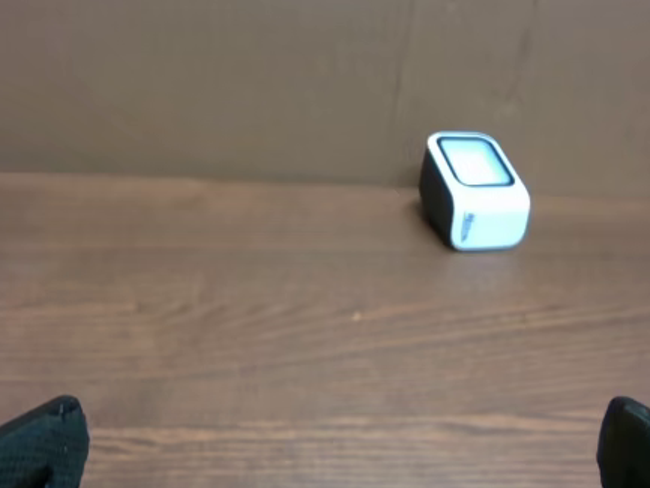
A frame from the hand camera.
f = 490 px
> How much extra depth does the spot at (200, 143) have over the spot at (431, 368)? Reply in plain English.
From the camera, the spot at (200, 143) is more distant than the spot at (431, 368) by 255 mm.
> What distance is the spot at (171, 362) from the camera at? Reply in plain English.
The spot at (171, 362) lies at roughly 341 mm from the camera.
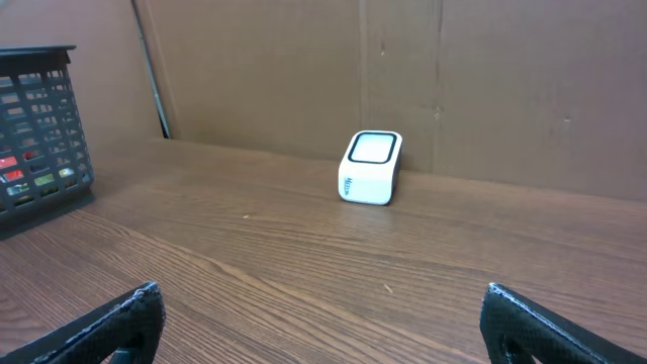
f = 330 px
> What distance is the spot at (41, 168) from the camera at? Reply in plain English.
The spot at (41, 168) lies at roughly 538 mm from the camera.
